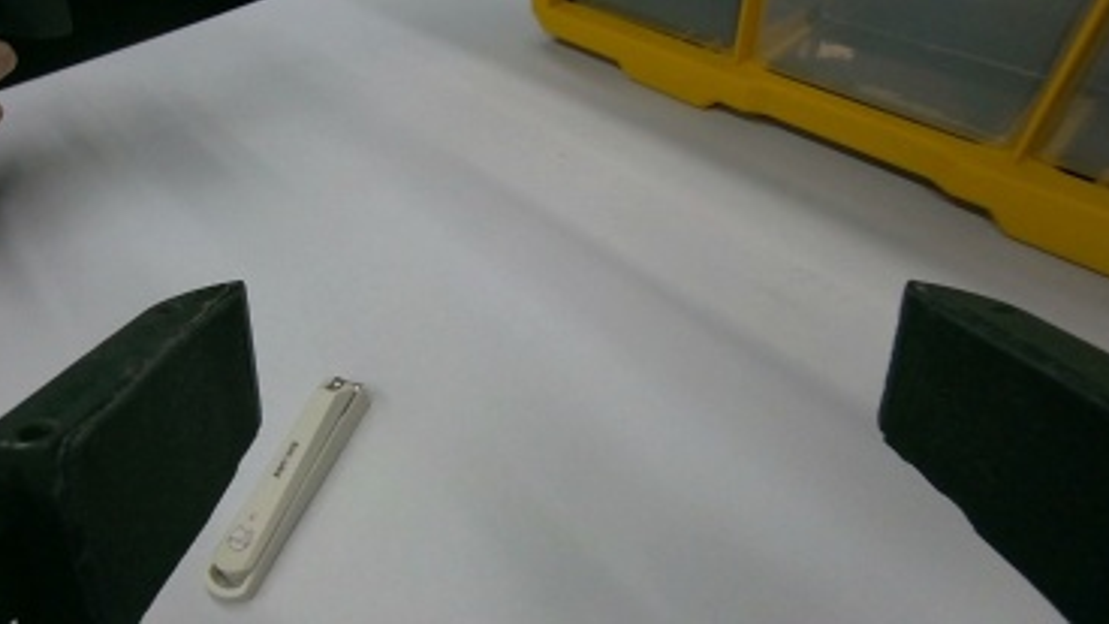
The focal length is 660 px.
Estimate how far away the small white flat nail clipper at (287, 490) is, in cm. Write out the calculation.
Real span ≈ 1.5 cm
Endpoints: (266, 477), (309, 504)
Span in pixels = √((309 − 266)² + (504 − 477)²) = 51 px
Distance from the camera = focal length × real span / span in pixels = 660 × 1.5 / 51 = 19.4 cm
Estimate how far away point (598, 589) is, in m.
0.17
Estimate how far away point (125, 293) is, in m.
0.27
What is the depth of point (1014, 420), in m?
0.07
